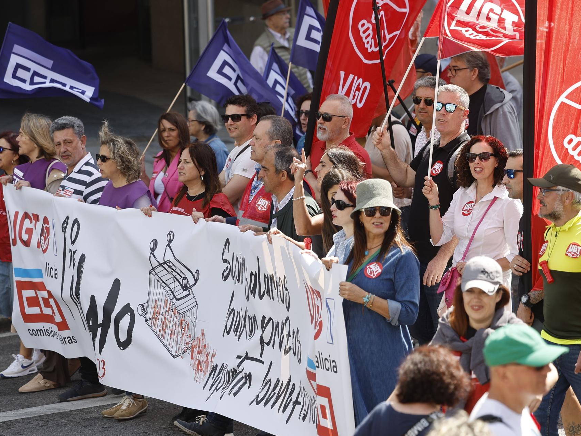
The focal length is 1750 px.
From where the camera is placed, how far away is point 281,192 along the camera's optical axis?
38.8 ft

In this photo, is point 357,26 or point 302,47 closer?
point 357,26

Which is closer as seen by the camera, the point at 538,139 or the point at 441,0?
the point at 538,139

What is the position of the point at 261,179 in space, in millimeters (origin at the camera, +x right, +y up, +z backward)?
(-197, 266, -12025)

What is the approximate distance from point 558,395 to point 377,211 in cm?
146

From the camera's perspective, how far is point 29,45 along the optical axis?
54.2 ft

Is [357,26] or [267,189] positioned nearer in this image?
[267,189]

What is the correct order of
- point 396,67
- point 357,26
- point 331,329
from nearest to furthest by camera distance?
point 331,329 → point 357,26 → point 396,67

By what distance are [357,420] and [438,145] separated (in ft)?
11.7

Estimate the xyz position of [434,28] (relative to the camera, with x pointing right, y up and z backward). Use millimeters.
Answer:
(1086, 1428, -13179)

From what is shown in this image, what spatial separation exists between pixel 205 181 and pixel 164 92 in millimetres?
24001

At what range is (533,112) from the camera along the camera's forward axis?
32.5 feet

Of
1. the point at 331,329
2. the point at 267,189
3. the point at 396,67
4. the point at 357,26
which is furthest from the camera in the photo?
the point at 396,67

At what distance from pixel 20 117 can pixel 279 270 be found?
23323mm

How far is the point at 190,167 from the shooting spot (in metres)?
12.7

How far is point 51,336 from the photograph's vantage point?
14.2 m

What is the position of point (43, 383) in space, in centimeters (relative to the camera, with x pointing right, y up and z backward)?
(-202, -135, -1437)

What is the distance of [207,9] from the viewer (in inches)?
1224

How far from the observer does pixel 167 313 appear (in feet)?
40.4

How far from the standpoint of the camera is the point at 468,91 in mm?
14997

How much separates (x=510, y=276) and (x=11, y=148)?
6.02 m

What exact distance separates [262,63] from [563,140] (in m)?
13.9

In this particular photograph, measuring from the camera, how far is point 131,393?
41.9 feet
